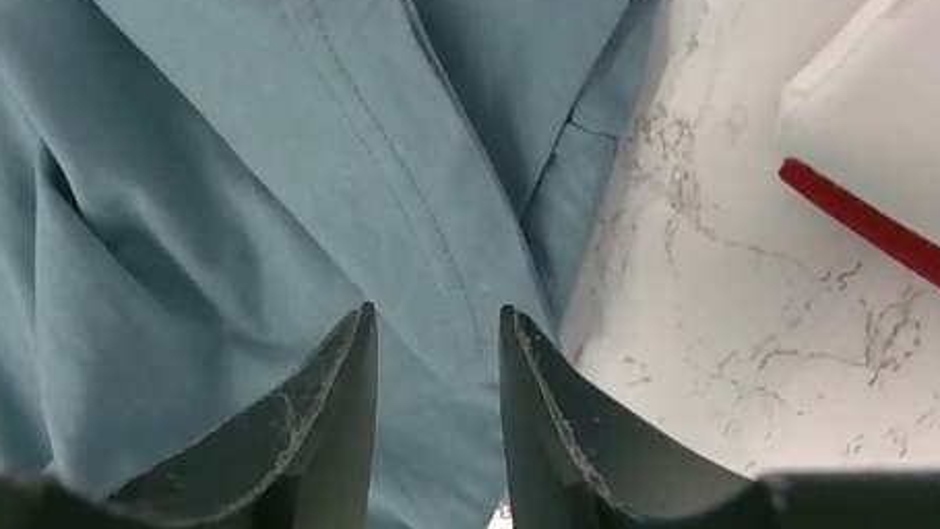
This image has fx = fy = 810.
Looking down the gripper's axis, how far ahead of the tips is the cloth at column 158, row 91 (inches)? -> 3.2
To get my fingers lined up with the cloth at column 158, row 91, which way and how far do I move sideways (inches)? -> 2.9 left
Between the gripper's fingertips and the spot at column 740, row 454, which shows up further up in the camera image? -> the gripper's fingertips
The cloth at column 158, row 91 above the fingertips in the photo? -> yes
